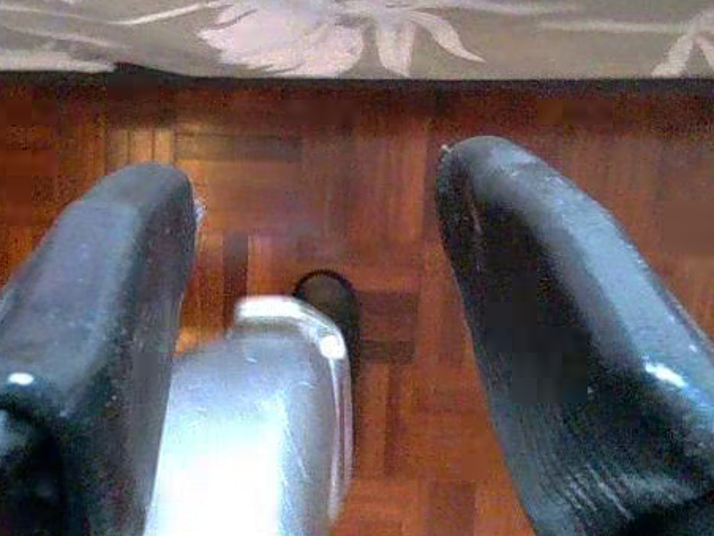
The camera's distance to point [403, 473] is greater than its distance to point [567, 201] by 61.5 centimetres.
Point [452, 114] is at a depth of 63.7 centimetres.
Between point [326, 234] and point [87, 214], the one closer to the camera is point [87, 214].
